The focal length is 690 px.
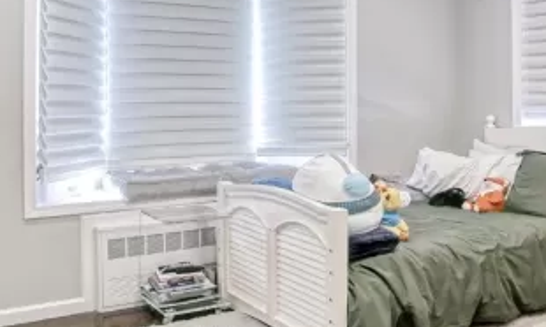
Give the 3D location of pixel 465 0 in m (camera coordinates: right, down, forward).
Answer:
(1.42, -1.20, 4.89)

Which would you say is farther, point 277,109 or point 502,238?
point 277,109

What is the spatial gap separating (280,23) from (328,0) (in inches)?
13.9

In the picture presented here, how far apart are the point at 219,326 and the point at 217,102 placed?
148 cm

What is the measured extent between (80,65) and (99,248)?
3.29 ft

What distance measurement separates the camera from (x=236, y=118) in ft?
14.7

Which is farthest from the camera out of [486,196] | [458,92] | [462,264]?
[458,92]

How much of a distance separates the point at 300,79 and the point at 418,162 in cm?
94

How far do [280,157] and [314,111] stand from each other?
1.23 feet

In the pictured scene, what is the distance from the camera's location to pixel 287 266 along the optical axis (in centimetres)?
323

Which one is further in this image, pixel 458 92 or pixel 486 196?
pixel 458 92

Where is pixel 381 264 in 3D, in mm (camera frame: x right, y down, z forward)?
(479, 437, 3034)

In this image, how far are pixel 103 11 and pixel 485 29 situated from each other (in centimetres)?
261

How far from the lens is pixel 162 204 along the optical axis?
3.94 m

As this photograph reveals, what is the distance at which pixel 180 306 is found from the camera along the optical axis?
3.67 meters

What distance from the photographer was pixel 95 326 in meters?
3.60

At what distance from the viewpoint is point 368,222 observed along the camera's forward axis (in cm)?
314

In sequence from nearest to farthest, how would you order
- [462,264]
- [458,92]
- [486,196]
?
[462,264] < [486,196] < [458,92]

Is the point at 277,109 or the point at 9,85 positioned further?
the point at 277,109

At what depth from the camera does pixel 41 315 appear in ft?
12.0

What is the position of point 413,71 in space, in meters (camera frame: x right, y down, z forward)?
(1.00, -0.66, 4.79)

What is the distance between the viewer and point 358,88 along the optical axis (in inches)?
180

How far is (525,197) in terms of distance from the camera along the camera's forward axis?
3860 mm
